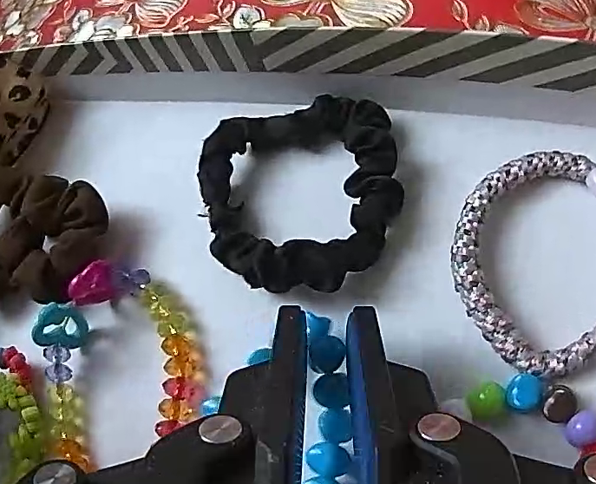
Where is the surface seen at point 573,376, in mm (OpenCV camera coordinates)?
(69, 35, 120)

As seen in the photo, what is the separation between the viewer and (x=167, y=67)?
178mm

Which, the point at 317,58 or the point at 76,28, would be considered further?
the point at 76,28

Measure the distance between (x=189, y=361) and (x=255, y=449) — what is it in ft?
0.248

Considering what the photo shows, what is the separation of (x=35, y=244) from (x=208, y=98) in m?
0.082

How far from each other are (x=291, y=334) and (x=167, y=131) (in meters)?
0.112

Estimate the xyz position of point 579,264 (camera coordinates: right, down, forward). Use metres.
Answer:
(0.074, 0.007, 0.129)

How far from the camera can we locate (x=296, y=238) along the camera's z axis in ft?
0.523

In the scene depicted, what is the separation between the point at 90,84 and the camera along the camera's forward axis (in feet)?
0.663

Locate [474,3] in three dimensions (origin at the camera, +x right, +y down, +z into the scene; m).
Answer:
(0.064, -0.086, 0.174)

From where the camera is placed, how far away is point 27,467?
0.152m

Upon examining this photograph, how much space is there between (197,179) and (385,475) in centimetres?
12.8

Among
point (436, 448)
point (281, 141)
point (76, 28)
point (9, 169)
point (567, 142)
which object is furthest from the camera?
point (76, 28)

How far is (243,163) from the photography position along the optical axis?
17.4 cm

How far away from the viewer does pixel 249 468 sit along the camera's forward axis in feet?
0.257

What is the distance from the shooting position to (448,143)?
0.153 meters

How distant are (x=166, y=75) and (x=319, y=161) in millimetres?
67

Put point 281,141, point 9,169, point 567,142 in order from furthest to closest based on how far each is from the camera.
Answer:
point 9,169, point 281,141, point 567,142

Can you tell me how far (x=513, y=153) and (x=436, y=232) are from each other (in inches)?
1.30

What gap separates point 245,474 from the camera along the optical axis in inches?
3.04

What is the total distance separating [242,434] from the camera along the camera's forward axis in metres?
0.081

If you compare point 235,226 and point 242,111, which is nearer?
point 235,226

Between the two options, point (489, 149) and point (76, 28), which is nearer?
point (489, 149)
